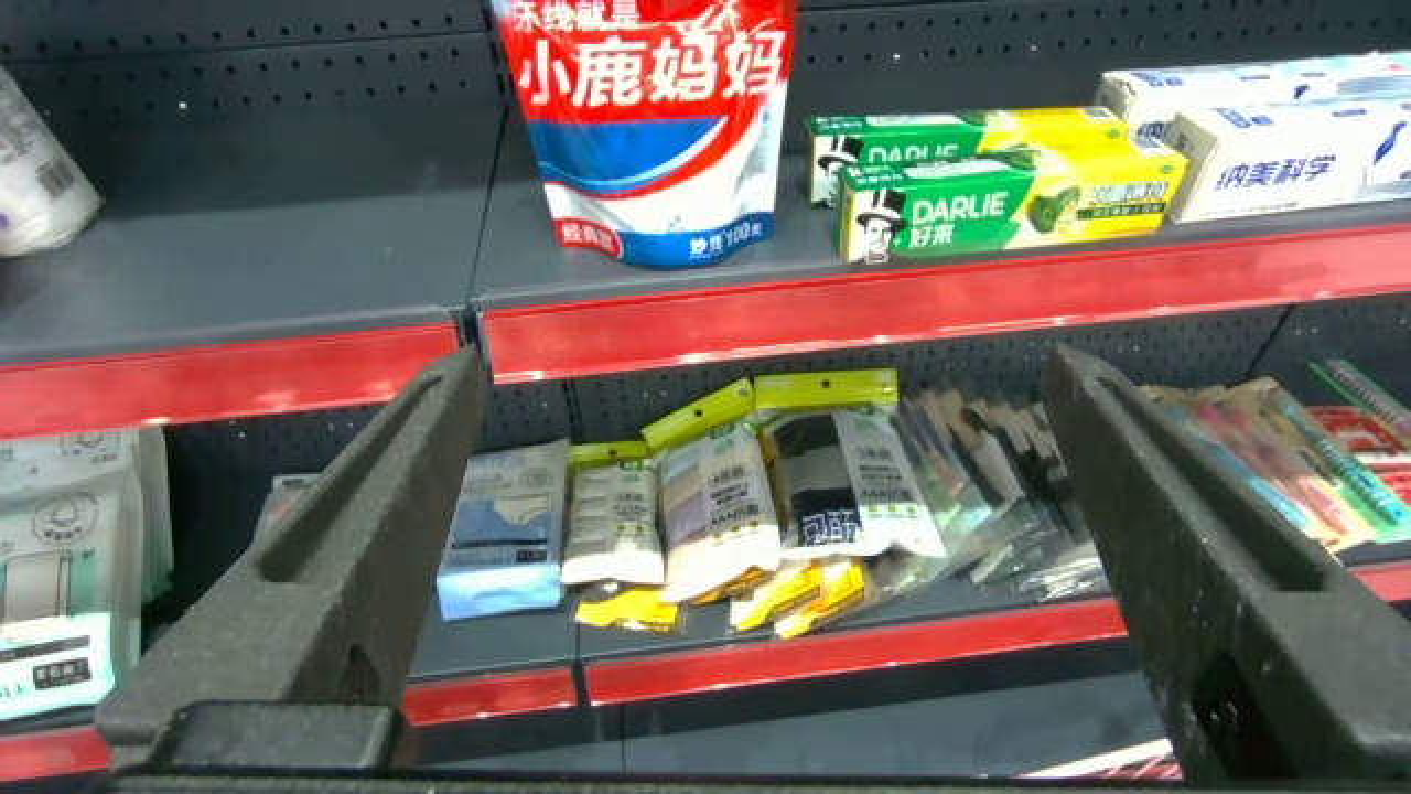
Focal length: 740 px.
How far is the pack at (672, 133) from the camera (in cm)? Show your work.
Actual size ≈ 12.9 cm
Edge pixels: (530, 133), (779, 133)
Apparent size = 779 − 530 = 249 px
Depth = focal length × actual size / apparent size = 740 × 12.9 / 249 = 38.3 cm
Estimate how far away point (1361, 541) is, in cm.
84.6
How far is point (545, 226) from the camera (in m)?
0.449
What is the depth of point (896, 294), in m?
0.404
